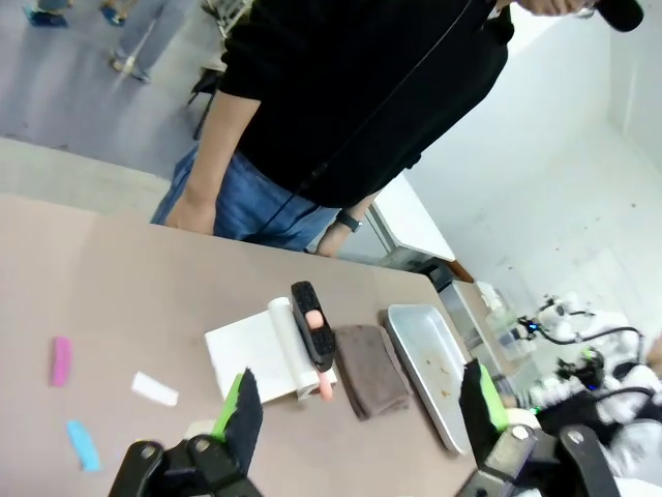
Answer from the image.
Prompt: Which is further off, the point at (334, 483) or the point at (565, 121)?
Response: point at (565, 121)

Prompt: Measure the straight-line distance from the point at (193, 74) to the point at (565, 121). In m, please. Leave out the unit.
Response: 3.26

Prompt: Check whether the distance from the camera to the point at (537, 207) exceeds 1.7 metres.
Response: yes

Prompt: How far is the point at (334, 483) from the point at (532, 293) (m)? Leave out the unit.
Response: 3.43

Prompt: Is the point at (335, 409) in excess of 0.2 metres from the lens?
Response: yes

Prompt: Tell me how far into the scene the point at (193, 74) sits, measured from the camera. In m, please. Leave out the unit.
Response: 2.40

